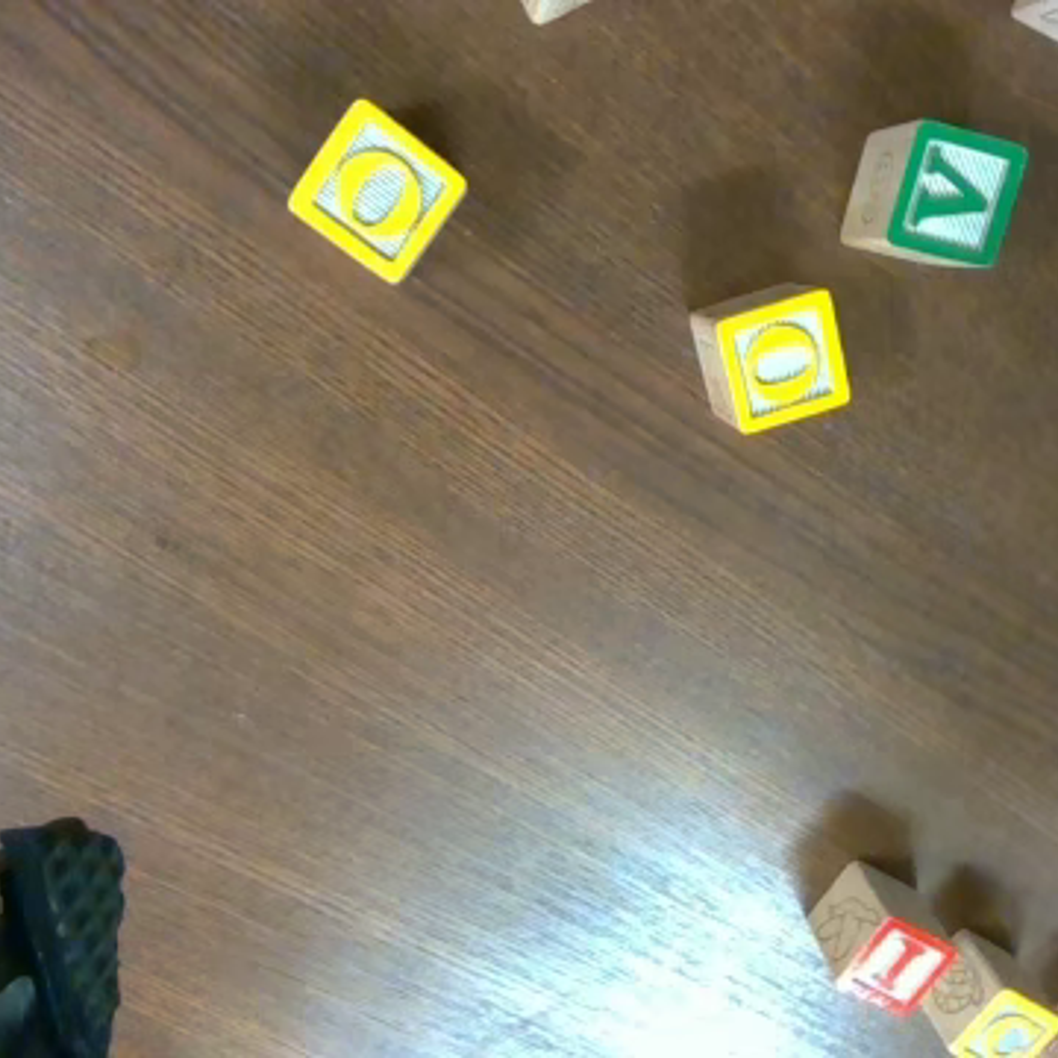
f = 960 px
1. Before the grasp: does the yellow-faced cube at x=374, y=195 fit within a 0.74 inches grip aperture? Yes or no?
No.
